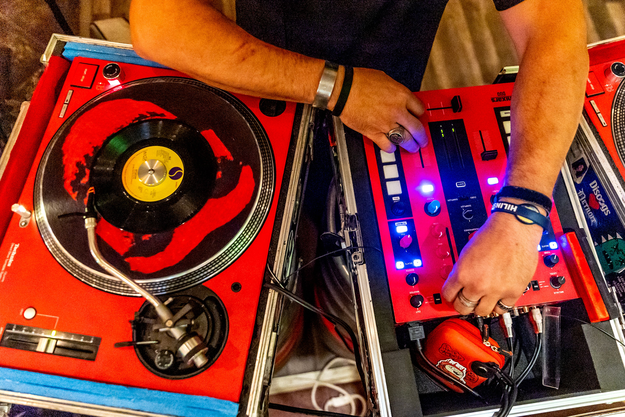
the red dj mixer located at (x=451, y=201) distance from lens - 555 millimeters
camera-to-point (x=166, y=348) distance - 459 millimeters
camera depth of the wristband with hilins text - 492 millimeters
